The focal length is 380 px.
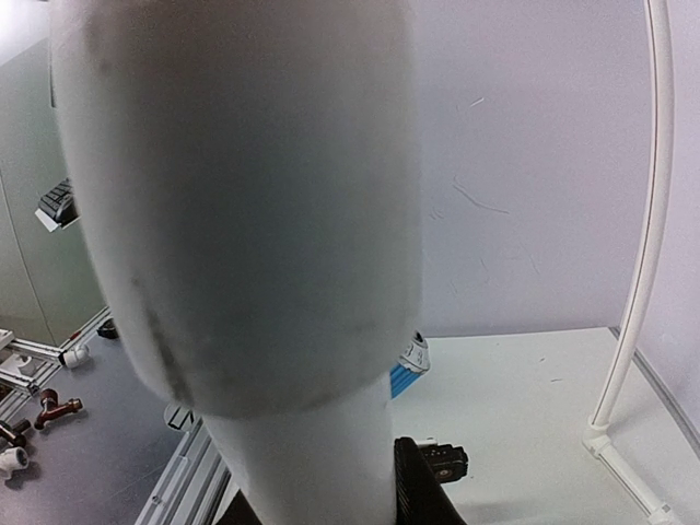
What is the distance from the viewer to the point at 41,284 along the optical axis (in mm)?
1396

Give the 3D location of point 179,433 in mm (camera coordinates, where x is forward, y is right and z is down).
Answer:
(520, -258, 271)

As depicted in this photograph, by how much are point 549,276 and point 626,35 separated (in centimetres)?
51.6

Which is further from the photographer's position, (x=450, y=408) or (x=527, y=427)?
(x=450, y=408)

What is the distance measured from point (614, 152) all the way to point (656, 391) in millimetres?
456

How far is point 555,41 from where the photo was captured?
1.697ft

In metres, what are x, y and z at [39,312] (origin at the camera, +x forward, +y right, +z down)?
(1.414, -1.466, 0.238)

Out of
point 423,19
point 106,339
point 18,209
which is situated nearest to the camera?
point 423,19

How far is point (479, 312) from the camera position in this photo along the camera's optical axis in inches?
28.99

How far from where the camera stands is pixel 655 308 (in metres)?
0.569

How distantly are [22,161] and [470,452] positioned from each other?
187.6 cm

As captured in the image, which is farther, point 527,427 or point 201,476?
point 527,427

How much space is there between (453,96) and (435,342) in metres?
0.467

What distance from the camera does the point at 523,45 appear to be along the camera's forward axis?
53.2cm

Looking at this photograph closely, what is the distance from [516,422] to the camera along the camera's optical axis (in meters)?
0.501

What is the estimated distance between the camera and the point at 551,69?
0.540 m

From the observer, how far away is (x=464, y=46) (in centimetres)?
55.2

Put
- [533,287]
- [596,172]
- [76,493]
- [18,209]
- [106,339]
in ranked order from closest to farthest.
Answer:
[76,493] → [596,172] → [533,287] → [106,339] → [18,209]

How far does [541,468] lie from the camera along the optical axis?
41.2cm

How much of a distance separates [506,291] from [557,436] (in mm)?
325

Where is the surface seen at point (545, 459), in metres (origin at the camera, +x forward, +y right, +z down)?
(0.425, 0.283, 0.274)

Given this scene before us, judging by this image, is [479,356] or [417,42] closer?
[417,42]

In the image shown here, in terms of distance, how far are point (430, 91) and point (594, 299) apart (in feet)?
1.828
